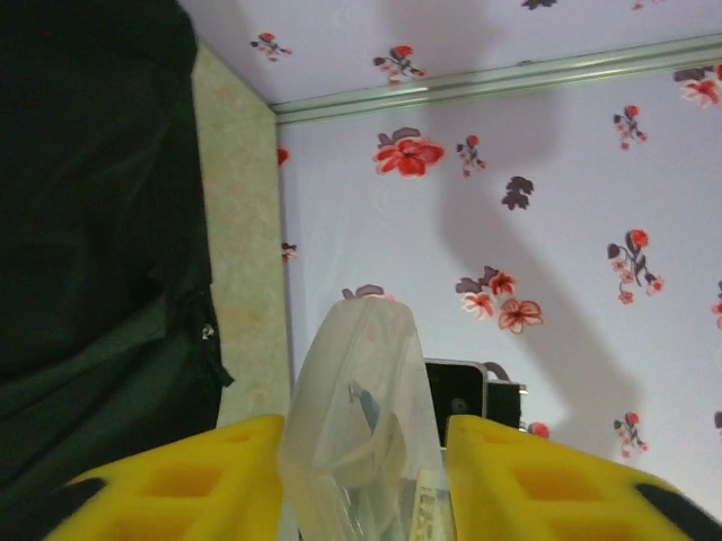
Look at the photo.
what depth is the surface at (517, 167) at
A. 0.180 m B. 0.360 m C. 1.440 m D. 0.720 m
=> D
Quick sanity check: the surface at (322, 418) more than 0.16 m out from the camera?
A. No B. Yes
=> A
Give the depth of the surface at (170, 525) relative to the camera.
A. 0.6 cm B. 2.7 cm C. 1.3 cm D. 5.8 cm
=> D
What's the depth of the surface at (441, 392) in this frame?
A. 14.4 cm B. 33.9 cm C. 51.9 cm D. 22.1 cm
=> D
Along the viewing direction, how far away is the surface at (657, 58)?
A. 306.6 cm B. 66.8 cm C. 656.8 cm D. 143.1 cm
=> B
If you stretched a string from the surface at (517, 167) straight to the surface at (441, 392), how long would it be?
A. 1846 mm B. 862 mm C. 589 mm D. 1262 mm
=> C
